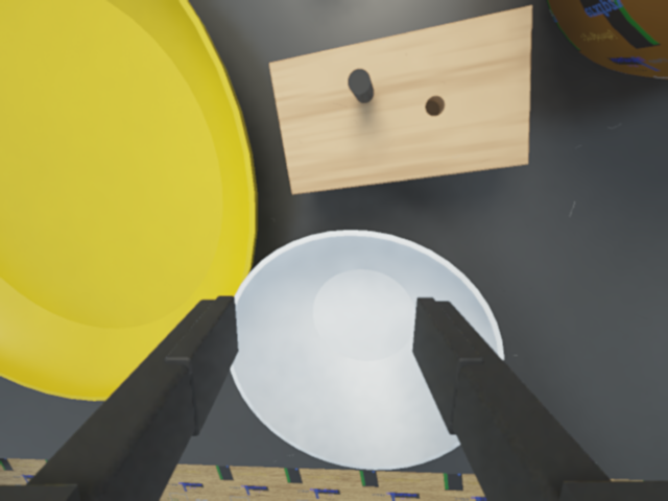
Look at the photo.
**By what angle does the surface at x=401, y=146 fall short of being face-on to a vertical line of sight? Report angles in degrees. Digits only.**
0

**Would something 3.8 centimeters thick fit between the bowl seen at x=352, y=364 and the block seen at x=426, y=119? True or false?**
False.

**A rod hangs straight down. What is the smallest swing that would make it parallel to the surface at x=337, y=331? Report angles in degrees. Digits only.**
90

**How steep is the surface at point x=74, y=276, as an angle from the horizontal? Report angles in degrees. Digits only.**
0

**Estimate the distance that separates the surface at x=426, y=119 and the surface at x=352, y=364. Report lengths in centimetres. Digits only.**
14.9

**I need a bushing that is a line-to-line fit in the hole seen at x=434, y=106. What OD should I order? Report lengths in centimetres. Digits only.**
0.8

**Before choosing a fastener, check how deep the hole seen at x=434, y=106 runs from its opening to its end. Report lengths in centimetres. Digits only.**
1.5

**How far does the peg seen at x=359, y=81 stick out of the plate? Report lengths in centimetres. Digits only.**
2.3

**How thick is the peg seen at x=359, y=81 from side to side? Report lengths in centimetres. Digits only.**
0.8

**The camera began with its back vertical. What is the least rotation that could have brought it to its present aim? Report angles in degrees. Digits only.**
70

